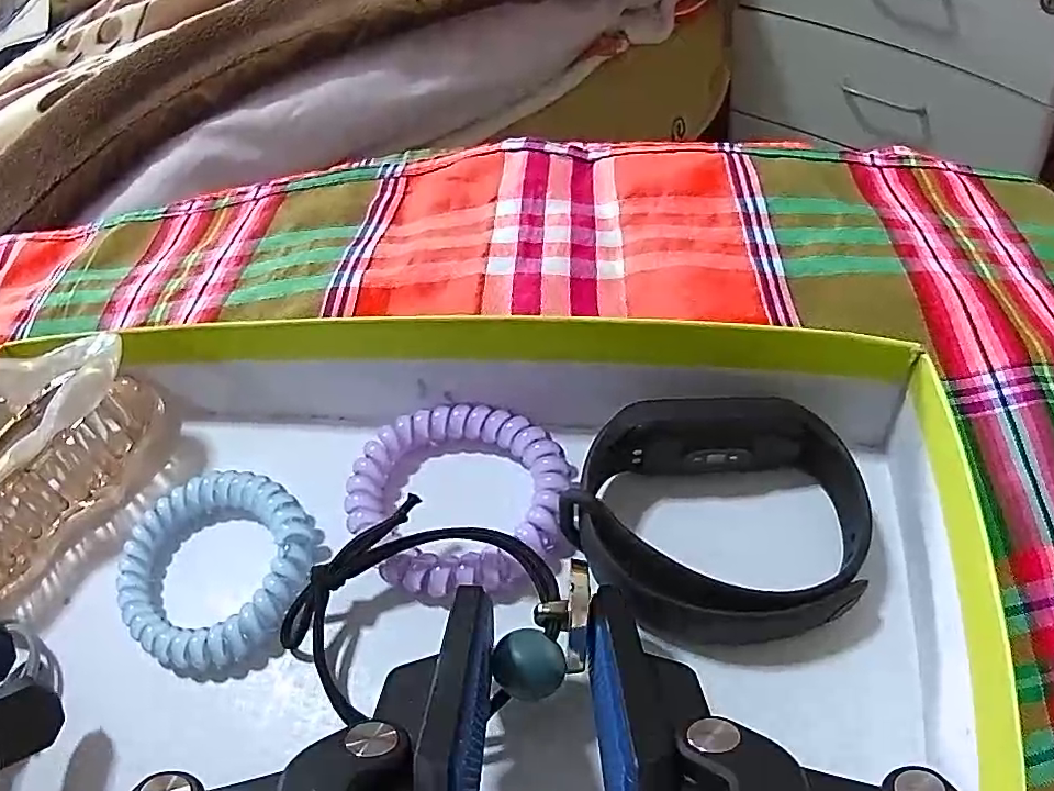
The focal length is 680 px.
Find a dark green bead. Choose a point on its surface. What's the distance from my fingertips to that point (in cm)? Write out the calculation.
Where the fingertips would meet: at (539, 625), depth ≈ 12.9 cm
Dark green bead: at (524, 660), depth ≈ 12.1 cm
Forward = object depth - fingertip depth = 12.1 - 12.9 = -0.8 cm
Right of the fingertips ≈ -0.3 cm
Down from the fingertips ≈ 0.4 cm
Total distance = sqrt(forward^2 + right^2 + down^2) = sqrt((-0.8)^2 + (-0.3)^2 + 0.4^2) = 0.9 cm
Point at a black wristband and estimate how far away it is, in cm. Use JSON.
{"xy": [749, 432], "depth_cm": 14.4}
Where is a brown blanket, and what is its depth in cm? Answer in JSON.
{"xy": [4, 169], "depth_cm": 35.2}
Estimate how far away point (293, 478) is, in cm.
16.5
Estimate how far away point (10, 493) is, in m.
0.139
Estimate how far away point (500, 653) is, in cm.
12.3
